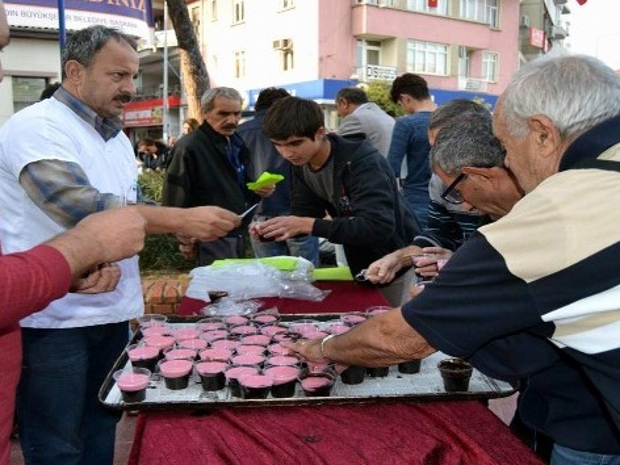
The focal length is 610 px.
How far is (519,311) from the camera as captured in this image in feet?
3.51

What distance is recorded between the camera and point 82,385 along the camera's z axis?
6.89 ft

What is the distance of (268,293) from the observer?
112 inches

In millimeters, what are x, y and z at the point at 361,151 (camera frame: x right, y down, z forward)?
(248, -388, 2961)

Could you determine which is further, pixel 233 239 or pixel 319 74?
pixel 319 74

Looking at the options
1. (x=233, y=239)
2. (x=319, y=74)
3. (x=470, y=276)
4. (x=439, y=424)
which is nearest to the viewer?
(x=470, y=276)

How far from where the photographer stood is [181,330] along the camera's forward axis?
225cm

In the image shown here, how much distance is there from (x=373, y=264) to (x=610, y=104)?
1.65 m

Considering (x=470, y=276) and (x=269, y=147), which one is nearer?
(x=470, y=276)

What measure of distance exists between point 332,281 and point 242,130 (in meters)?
1.77

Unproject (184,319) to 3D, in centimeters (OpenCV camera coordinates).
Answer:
(-49, 34, 236)

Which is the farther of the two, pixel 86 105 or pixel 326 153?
pixel 326 153

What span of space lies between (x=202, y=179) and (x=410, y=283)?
155 centimetres

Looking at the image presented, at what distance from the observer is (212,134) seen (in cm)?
402

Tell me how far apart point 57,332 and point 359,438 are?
1.12 meters

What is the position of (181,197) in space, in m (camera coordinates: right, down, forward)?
(-0.81, -0.22, 3.86)

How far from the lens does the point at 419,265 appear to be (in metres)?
2.41

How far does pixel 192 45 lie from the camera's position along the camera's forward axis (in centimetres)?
630

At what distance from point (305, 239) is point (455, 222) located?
1.12 m

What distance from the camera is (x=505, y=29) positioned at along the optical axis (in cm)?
2600

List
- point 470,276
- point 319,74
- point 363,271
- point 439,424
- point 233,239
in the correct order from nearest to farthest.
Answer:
point 470,276, point 439,424, point 363,271, point 233,239, point 319,74

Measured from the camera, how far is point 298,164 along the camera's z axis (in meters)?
3.08

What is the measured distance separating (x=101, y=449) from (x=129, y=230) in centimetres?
147
